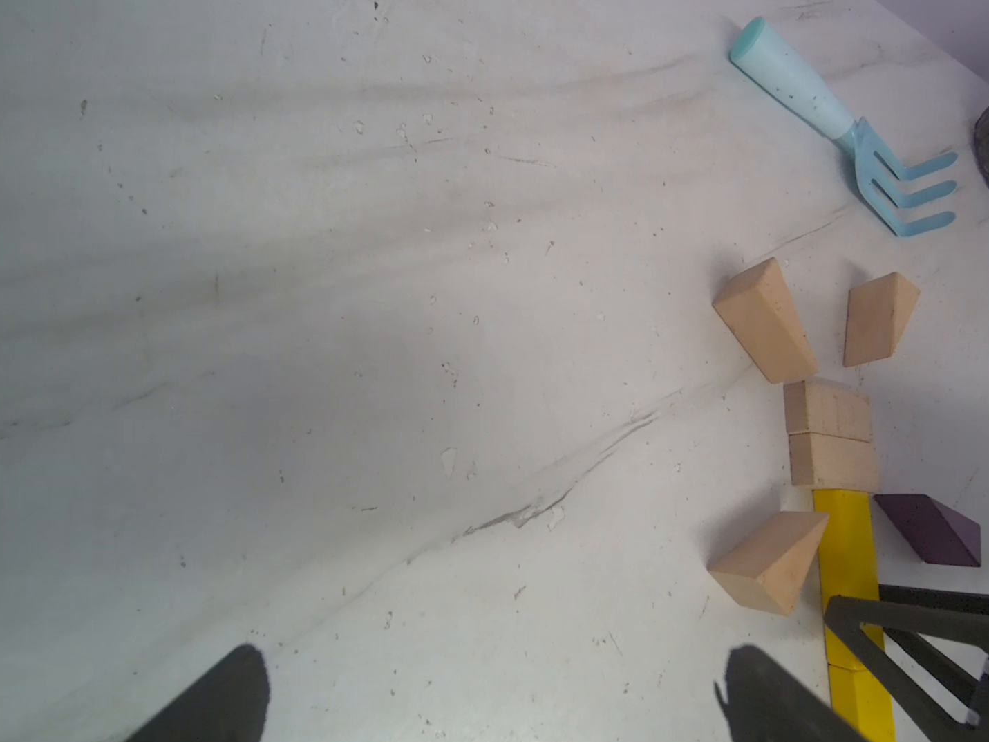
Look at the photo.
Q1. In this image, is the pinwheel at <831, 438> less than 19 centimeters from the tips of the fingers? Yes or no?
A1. No

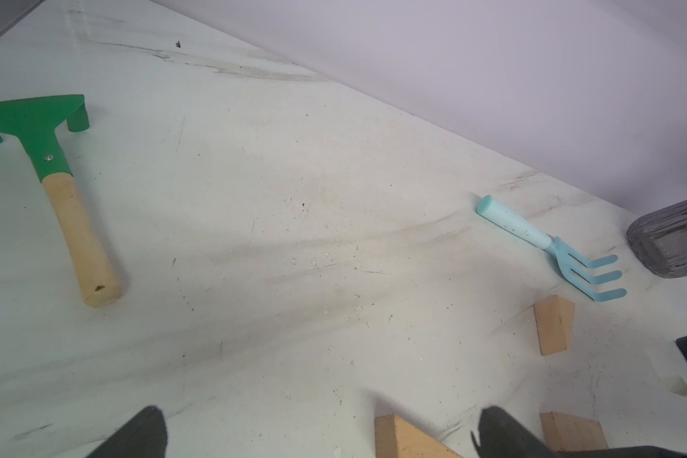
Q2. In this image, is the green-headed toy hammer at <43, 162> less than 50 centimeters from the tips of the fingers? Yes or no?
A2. Yes

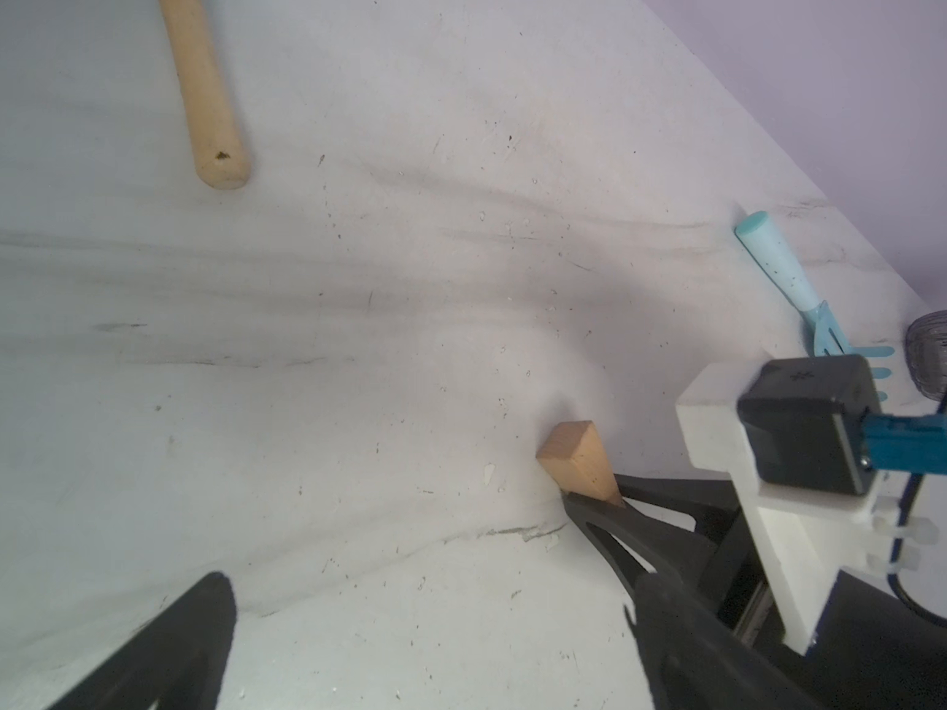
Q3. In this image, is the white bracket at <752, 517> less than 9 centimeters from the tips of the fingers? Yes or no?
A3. No

